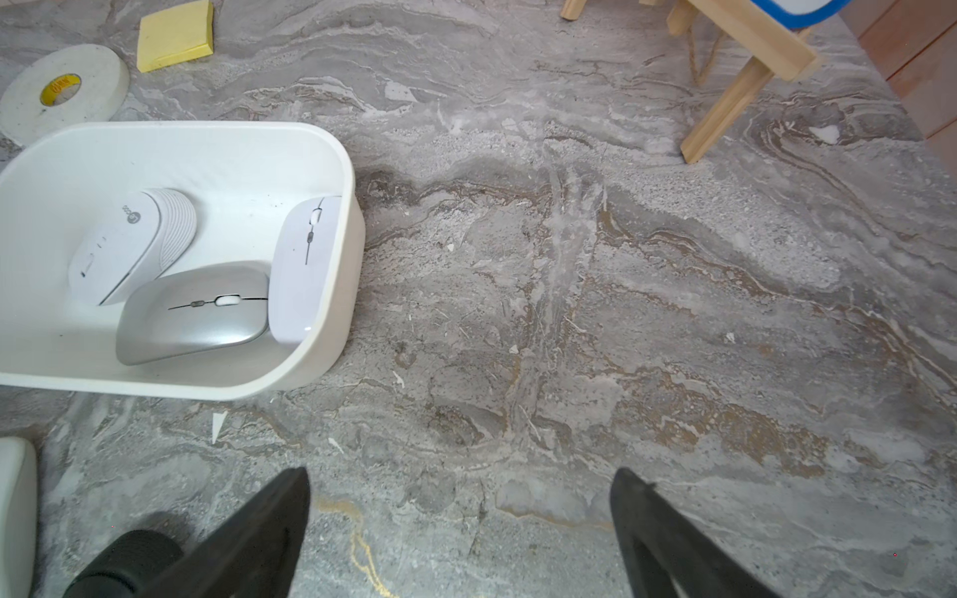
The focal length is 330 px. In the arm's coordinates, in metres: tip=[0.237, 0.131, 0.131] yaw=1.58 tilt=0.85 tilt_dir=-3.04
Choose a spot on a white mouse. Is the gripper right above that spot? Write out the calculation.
White mouse: at (307, 235)
Where the gripper would land: (479, 461)
Gap right in the picture ≈ -0.121 m
Gap up in the picture ≈ 0.137 m
Picture right, in the arm's axes = (cos(yaw), sin(yaw)) = (cos(1.58), sin(1.58)) = (-0.009, 1.000)
Picture up, in the arm's axes = (-sin(yaw), cos(yaw)) = (-1.000, -0.009)
Move = gap right · picture right + gap up · picture up = -0.121 · (-0.009, 1.000) + 0.137 · (-1.000, -0.009) = (-0.136, -0.122) m
Target = tip + move = (0.237, 0.131) + (-0.136, -0.122) = (0.101, 0.009) m
Distance to move = √((-0.136)² + (-0.122)²) = 0.183 m
Lined up (within 0.02 m)? 0.183 ≥ 0.02, so no
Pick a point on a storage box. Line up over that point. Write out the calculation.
Storage box: at (247, 169)
Where the gripper would land: (479, 461)
Gap right in the picture ≈ -0.178 m
Gap up in the picture ≈ 0.193 m
Picture right, in the arm's axes = (cos(yaw), sin(yaw)) = (cos(1.58), sin(1.58)) = (-0.009, 1.000)
Picture up, in the arm's axes = (-sin(yaw), cos(yaw)) = (-1.000, -0.009)
Move = gap right · picture right + gap up · picture up = -0.178 · (-0.009, 1.000) + 0.193 · (-1.000, -0.009) = (-0.191, -0.180) m
Target = tip + move = (0.237, 0.131) + (-0.191, -0.180) = (0.046, -0.049) m
Distance to move = √((-0.191)² + (-0.180)²) = 0.262 m
Lined up before moving (within 0.02 m)? 0.262 ≥ 0.02, so no
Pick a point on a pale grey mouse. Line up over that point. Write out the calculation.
Pale grey mouse: at (197, 310)
Where the gripper would land: (479, 461)
Gap right in the picture ≈ -0.195 m
Gap up in the picture ≈ 0.088 m
Picture right, in the arm's axes = (cos(yaw), sin(yaw)) = (cos(1.58), sin(1.58)) = (-0.009, 1.000)
Picture up, in the arm's axes = (-sin(yaw), cos(yaw)) = (-1.000, -0.009)
Move = gap right · picture right + gap up · picture up = -0.195 · (-0.009, 1.000) + 0.088 · (-1.000, -0.009) = (-0.086, -0.196) m
Target = tip + move = (0.237, 0.131) + (-0.086, -0.196) = (0.151, -0.065) m
Distance to move = √((-0.086)² + (-0.196)²) = 0.214 m
Lined up before moving (within 0.02 m)? 0.214 ≥ 0.02, so no
